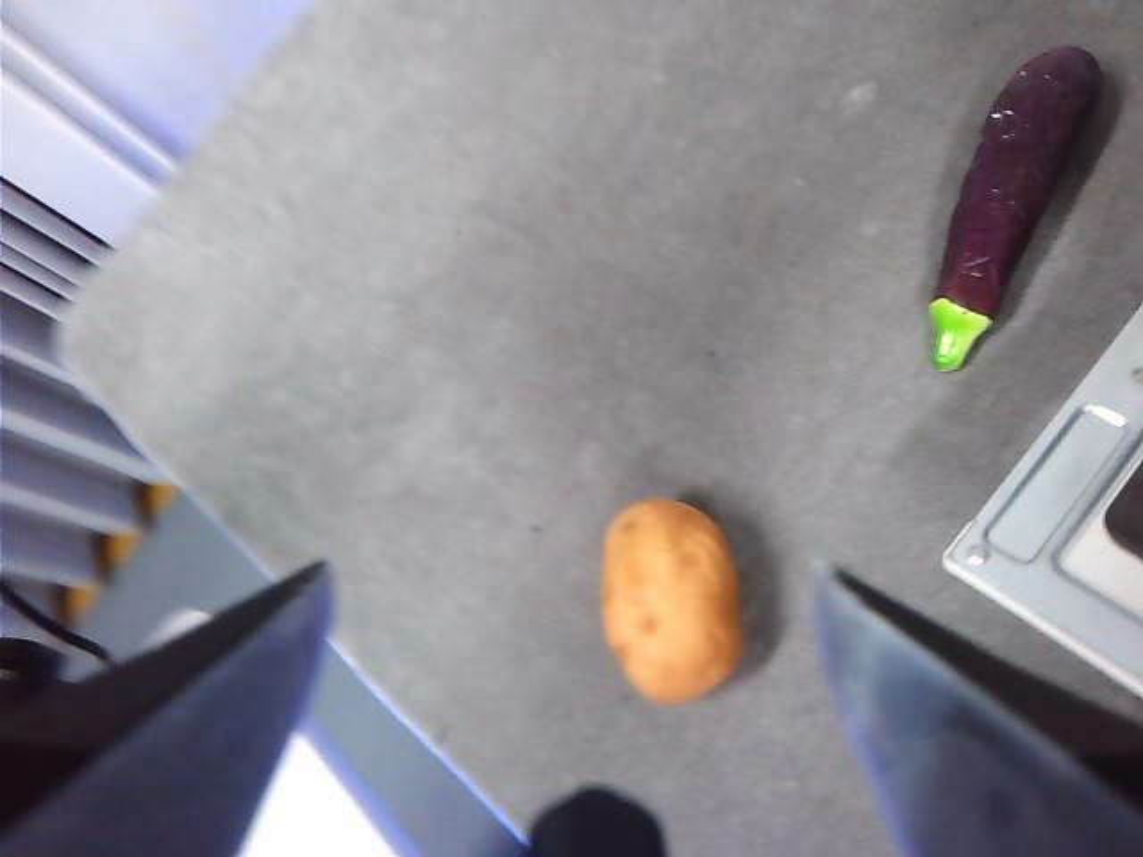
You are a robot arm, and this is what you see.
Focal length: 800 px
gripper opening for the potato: 62 mm
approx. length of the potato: 90 mm
